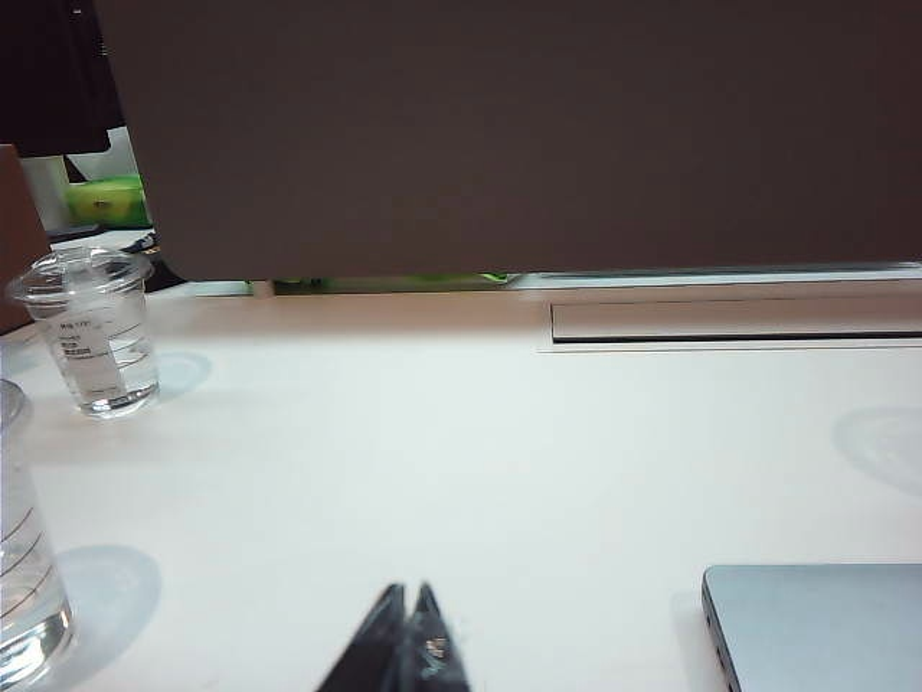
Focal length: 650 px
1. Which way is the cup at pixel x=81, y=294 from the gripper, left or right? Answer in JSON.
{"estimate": "left"}
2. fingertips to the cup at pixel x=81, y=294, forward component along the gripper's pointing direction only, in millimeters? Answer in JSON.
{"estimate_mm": 341}
